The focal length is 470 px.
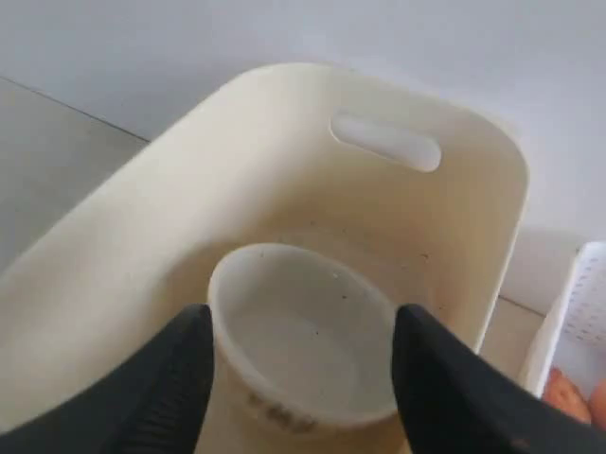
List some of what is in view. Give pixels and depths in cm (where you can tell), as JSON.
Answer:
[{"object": "white bowl", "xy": [303, 349]}, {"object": "bin", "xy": [284, 161], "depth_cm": 33.6}]

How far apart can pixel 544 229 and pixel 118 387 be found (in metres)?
0.28

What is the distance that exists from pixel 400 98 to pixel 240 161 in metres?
0.11

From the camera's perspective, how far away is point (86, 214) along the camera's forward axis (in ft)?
0.72

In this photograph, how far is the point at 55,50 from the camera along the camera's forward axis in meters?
0.46

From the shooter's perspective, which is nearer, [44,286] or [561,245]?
[44,286]

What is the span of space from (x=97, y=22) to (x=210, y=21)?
0.425 feet

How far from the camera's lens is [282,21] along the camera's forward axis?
0.968 ft

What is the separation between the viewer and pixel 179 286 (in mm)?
302

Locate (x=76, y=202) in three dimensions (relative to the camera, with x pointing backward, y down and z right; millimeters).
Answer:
(-417, -5, -199)

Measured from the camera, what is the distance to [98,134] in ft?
1.57

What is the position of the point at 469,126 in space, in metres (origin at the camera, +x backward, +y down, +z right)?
(-0.266, -0.047, 0.095)

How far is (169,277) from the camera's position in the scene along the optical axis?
0.953 feet

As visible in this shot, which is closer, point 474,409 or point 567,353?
point 474,409

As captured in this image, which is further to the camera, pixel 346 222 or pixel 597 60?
pixel 346 222

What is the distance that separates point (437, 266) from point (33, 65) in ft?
1.49

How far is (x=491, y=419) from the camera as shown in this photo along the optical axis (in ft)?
0.23

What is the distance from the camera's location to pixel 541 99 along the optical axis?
24.4cm
